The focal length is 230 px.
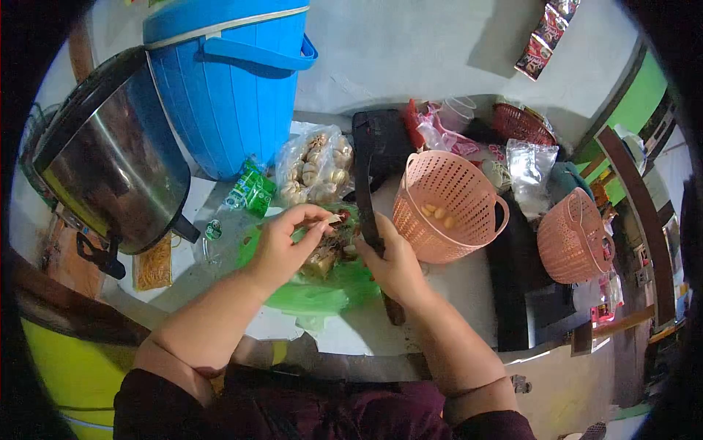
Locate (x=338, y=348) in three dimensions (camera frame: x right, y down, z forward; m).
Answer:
(-0.024, 0.177, 0.307)

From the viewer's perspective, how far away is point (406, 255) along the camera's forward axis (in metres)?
0.289

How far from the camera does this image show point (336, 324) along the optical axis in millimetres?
321

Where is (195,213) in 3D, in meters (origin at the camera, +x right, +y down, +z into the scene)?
(-0.310, -0.034, 0.359)

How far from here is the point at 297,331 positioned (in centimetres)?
30.8

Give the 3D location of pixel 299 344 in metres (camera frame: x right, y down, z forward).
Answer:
(-0.083, 0.171, 0.302)

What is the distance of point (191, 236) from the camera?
0.339m

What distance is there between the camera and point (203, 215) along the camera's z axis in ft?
1.182

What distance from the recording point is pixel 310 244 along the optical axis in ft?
0.913

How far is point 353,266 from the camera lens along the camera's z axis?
360 mm

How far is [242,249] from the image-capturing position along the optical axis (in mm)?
325

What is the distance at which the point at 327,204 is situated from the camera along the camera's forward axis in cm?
38.5

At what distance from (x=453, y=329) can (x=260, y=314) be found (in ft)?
0.951

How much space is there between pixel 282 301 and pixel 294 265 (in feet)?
0.273
